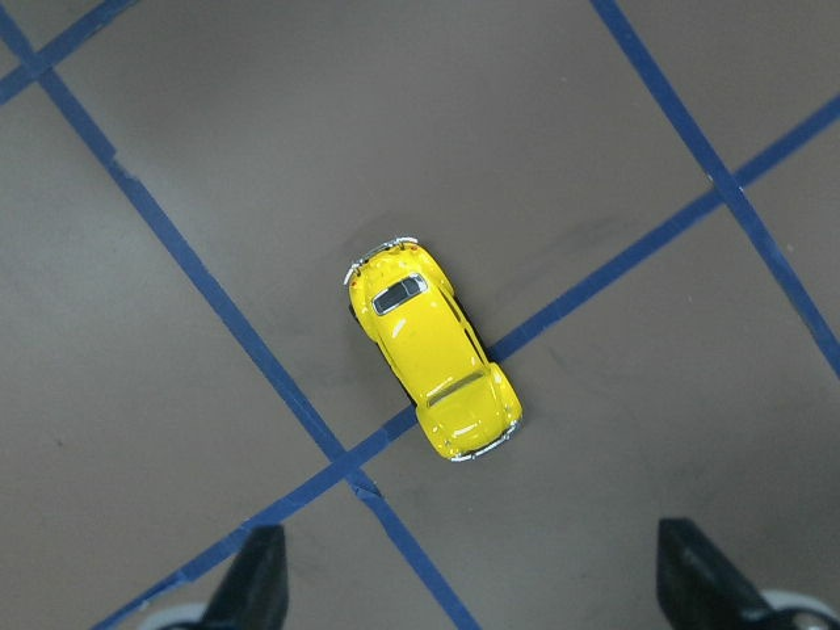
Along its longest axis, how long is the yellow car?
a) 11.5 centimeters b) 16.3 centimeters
a)

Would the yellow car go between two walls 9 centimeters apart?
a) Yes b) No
a)

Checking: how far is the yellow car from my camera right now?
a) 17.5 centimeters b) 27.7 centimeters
b)

